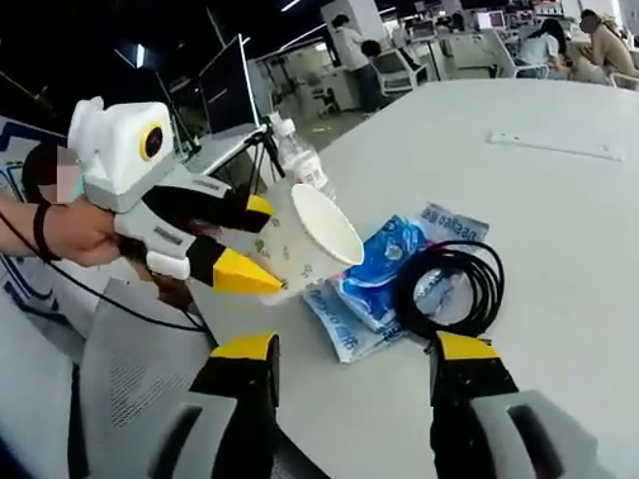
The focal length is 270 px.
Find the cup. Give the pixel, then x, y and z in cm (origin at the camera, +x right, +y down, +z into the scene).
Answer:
(309,243), at (-0.6, 0.3, 16.6)

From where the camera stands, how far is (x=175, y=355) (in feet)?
0.956

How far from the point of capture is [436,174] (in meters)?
0.416

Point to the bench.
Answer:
(588, 262)

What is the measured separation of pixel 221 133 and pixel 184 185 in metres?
0.639

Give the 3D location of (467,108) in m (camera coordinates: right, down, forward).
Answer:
(0.402, -0.358, 0.590)

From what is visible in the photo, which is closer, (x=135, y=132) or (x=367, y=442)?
(x=135, y=132)

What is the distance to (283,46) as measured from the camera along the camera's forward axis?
439.2cm

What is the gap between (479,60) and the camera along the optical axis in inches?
139.50

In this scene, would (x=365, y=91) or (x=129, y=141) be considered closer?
(x=129, y=141)

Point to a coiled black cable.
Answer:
[449, 285]

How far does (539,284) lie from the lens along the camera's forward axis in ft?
0.646

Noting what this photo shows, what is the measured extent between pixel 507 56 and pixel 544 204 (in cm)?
205.4

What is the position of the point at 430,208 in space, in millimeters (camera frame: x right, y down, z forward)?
(146, -40, 330)

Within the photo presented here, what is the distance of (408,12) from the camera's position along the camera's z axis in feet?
7.927

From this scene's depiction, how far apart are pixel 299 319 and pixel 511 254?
0.840 feet

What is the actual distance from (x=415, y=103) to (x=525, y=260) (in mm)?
749

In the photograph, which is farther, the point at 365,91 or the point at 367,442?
the point at 365,91

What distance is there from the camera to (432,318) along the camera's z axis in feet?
0.759

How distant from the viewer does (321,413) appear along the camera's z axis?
8.26 inches
